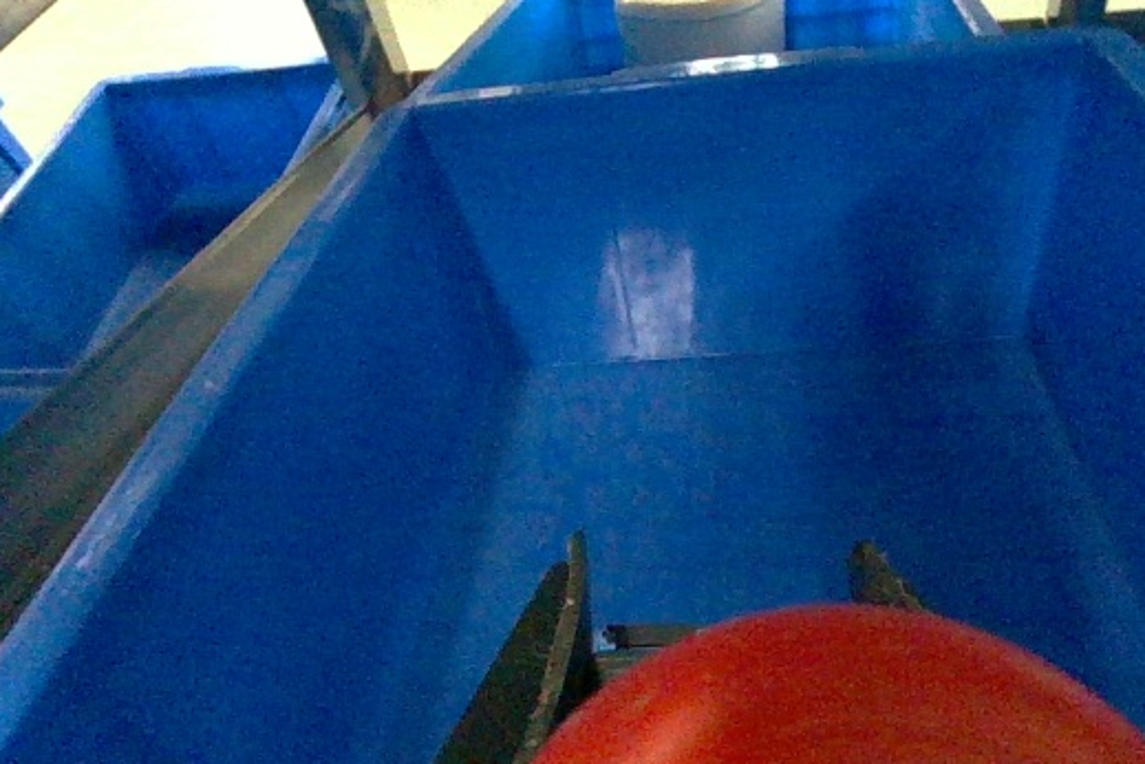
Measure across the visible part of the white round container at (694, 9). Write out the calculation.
Actual size ≈ 14.0 cm
Opposite edges: (615, 18), (784, 0)
Size in pixels = √((784 - 615)² + (18 - 0)²) = 170 px
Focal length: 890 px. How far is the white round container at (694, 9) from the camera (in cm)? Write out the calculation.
Depth = focal length × actual size / size in pixels = 890 × 14.0 / 170 = 73.3 cm
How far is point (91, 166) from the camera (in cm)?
102.9
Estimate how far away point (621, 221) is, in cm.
48.0
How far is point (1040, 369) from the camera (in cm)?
46.8
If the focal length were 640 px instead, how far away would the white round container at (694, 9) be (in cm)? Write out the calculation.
Depth = focal length × actual size / size in pixels = 640 × 14.0 / 170 = 52.7 cm
